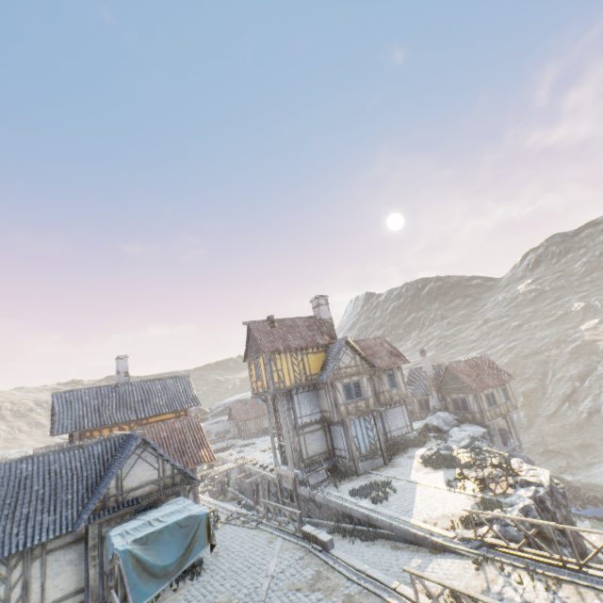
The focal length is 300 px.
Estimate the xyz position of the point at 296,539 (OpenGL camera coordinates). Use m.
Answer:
(-0.25, -11.56, -14.66)

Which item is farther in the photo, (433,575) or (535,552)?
(433,575)

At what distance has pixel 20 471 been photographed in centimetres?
1312

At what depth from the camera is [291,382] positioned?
2367cm

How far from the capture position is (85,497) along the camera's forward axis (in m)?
13.2

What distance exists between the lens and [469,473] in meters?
16.0

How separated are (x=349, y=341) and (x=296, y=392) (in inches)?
233

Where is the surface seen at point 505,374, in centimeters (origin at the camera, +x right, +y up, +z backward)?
(2260, -809, -3341)

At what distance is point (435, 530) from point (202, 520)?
969cm

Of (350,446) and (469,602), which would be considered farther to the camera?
(350,446)

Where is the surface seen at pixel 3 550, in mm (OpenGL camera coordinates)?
(-10748, -8982, -10867)

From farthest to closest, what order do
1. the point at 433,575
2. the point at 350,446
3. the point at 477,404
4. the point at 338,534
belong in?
the point at 477,404 > the point at 350,446 > the point at 338,534 > the point at 433,575

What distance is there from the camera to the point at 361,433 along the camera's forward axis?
23.3 m

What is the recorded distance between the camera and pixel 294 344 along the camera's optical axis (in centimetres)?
2475

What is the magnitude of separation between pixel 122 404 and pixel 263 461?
15728 millimetres

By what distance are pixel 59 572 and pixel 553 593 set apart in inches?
674

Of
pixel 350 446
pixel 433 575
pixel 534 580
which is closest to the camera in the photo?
pixel 534 580

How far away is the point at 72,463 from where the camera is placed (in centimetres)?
1412

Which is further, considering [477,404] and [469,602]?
[477,404]

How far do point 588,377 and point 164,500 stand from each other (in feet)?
207

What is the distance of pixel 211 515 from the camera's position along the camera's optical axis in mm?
19859

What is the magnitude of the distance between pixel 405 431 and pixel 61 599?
24.0m

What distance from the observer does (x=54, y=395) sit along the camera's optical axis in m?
22.4
